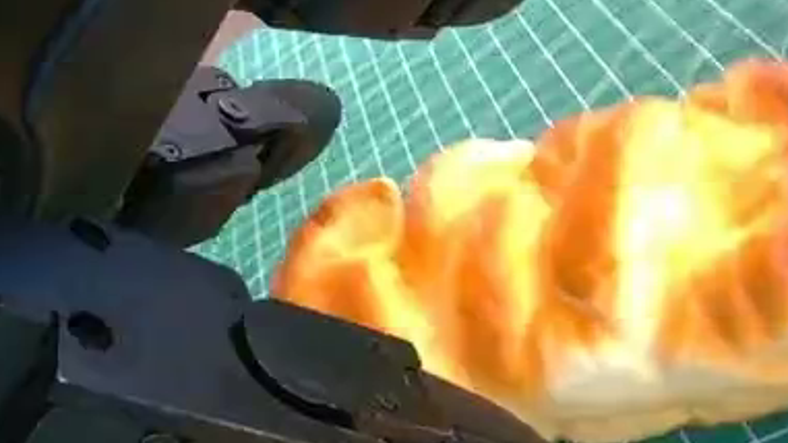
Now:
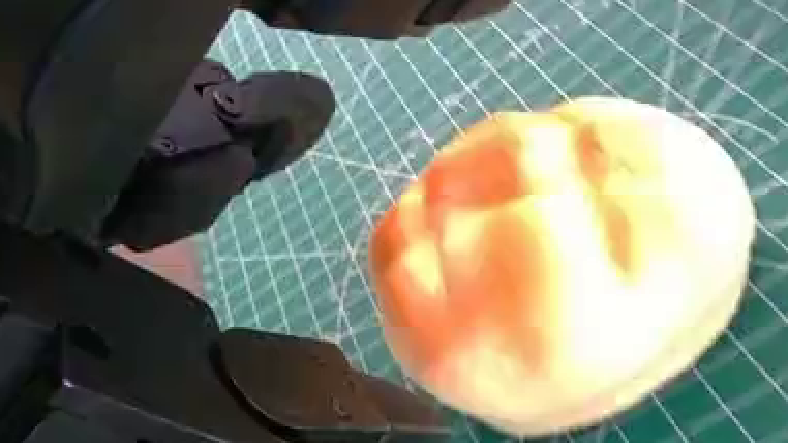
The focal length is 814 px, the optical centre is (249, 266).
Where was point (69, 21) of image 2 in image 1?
on the gripper
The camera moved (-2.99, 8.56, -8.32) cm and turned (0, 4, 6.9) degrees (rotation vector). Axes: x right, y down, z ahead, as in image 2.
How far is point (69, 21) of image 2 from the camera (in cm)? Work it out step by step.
Same point in image 1: it moves with the camera, so can't triangulate
Estimated depth ≈ 6.5 cm
